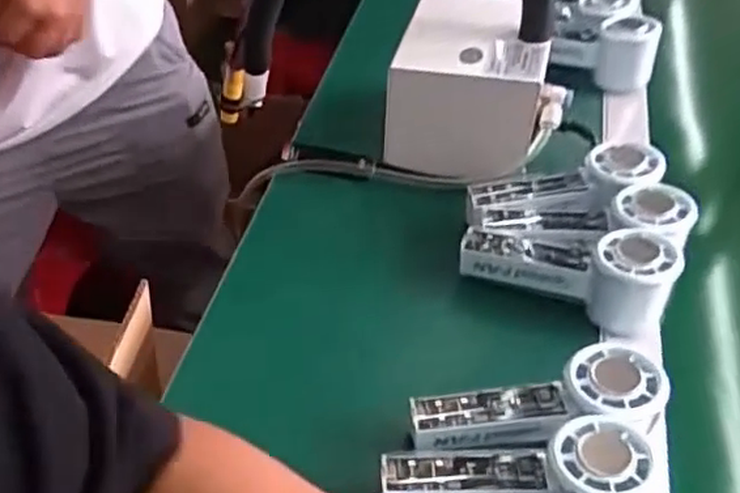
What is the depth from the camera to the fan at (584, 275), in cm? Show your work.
Edges: (466, 231), (664, 313)
Physical span across the view ≈ 16.1 cm
Apparent span = √((664 − 466)² + (313 − 231)²) = 214 px
Focal length ≈ 740 px
Distance from the camera = focal length × physical span ÷ apparent span = 740 × 16.1 ÷ 214 = 55.7 cm
